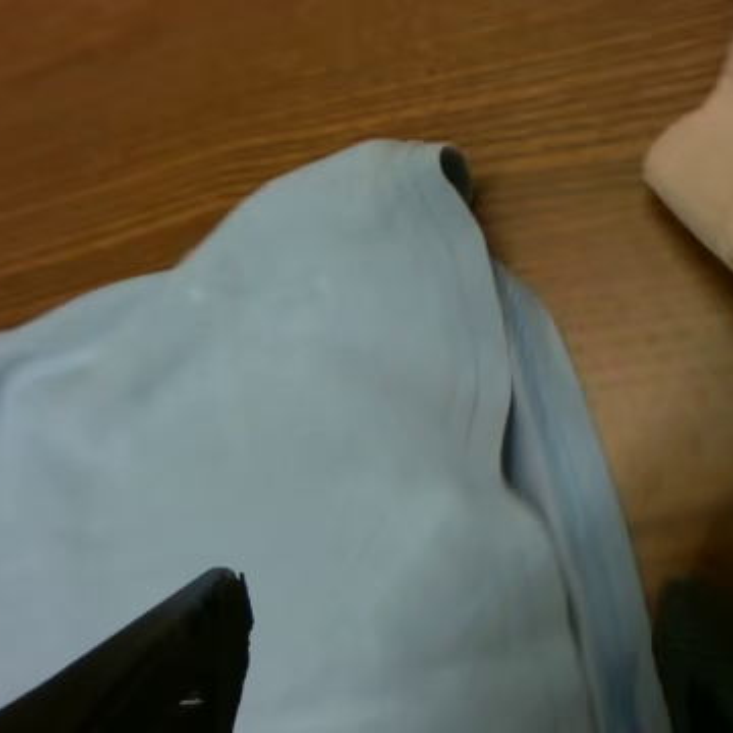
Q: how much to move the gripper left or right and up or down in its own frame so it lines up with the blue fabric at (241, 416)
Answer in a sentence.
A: The gripper should go 2.5 inches to the left and 1.0 inches down.
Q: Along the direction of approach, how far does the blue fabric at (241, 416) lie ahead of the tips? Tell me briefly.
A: 4.0 inches.
